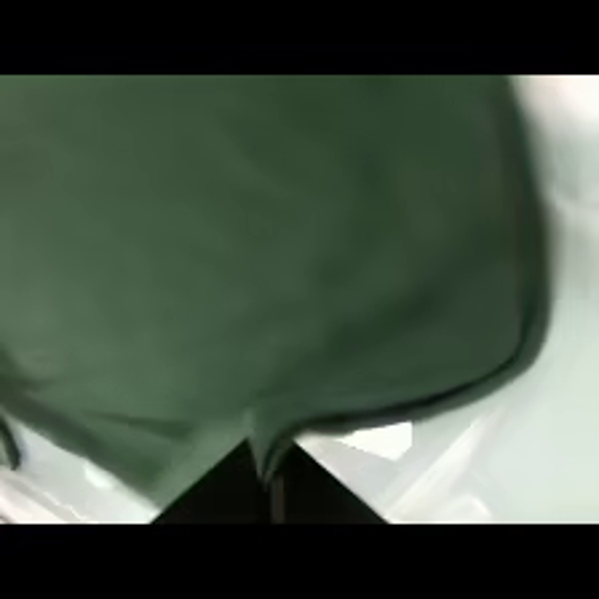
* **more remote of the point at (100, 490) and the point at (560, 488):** the point at (100, 490)
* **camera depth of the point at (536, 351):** 19 cm
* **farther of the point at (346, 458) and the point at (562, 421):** the point at (346, 458)
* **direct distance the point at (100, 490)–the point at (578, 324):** 37 cm
